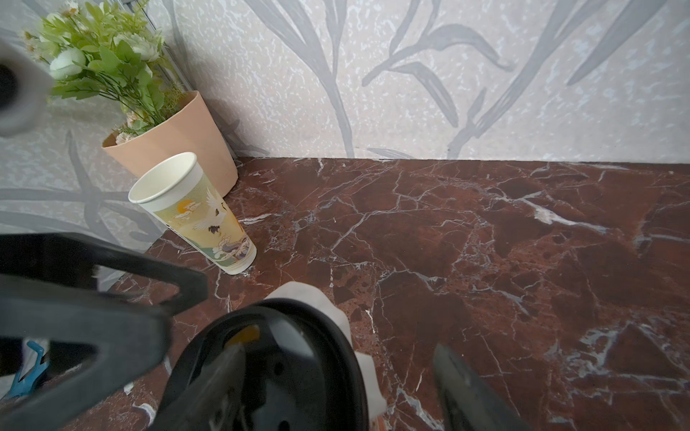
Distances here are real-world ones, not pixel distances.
distance from point (373, 34) to point (153, 104) is roughly 40.0 cm
Measured from the camera, point (256, 393) is 9.0 cm away.
Point (96, 336) has a depth from the camera of 6.7 cm.
In the real scene, point (561, 134) and point (228, 83) are separated by 62.2 cm, point to point.
The nearer to the camera, of point (612, 158) and point (153, 104), is point (612, 158).
The distance from the camera to point (228, 83) is 54.3 cm.
Going straight from point (256, 393) to point (612, 158) covers 48.5 cm.
Seen from the camera, point (373, 34) lies at a depth of 36.4 cm.
